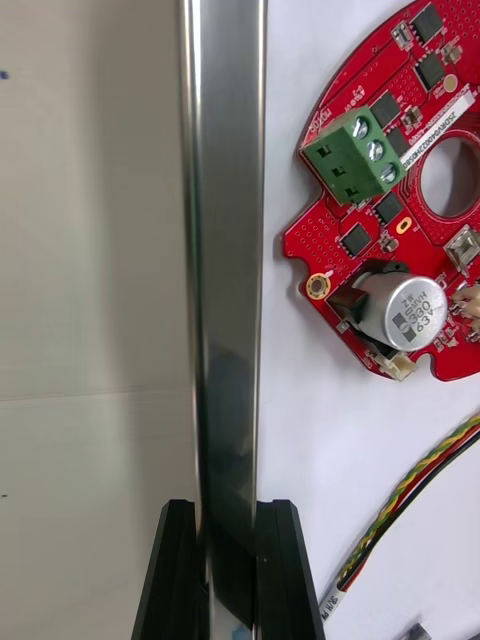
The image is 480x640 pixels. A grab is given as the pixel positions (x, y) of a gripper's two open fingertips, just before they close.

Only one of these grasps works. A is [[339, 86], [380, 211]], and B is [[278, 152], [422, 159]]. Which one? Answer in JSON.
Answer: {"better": "A", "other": "slips"}

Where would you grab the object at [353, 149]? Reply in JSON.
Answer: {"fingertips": [[297, 97], [401, 206]]}

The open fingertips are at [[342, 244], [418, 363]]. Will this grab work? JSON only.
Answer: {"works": true}

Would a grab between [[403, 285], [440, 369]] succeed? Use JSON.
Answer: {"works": false, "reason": "finger_hits_object"}

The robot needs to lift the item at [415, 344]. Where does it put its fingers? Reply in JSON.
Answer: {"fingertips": [[352, 360], [429, 238]]}

